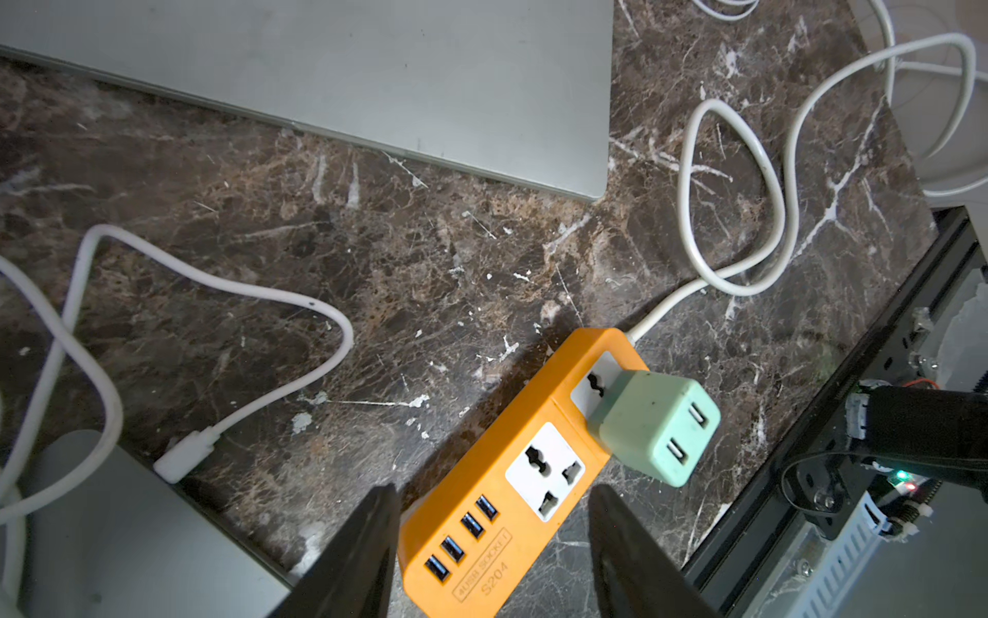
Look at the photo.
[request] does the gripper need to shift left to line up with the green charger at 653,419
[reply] No.
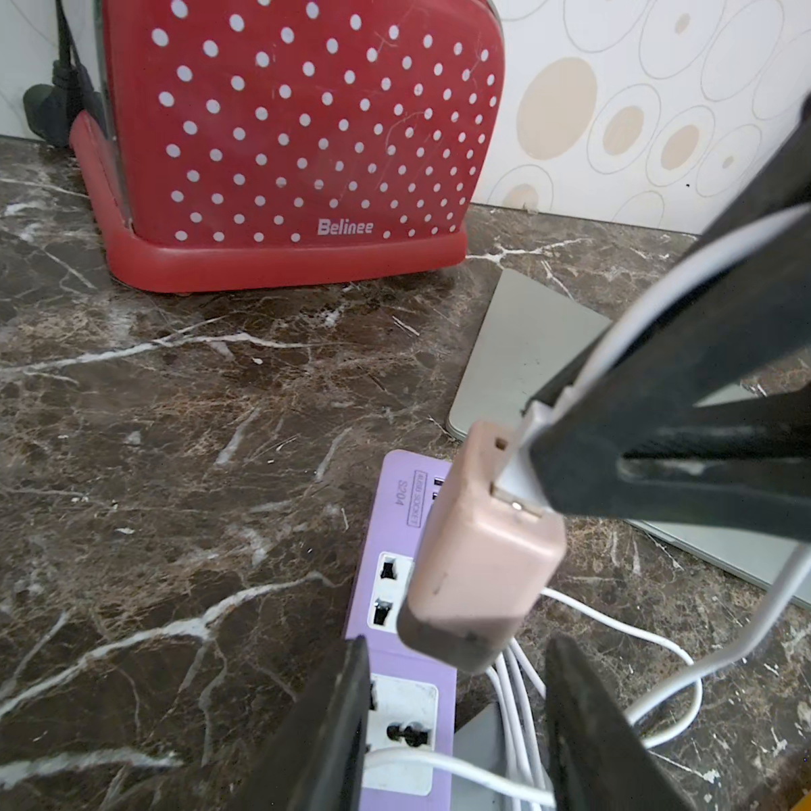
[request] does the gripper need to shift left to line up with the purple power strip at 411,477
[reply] Yes.
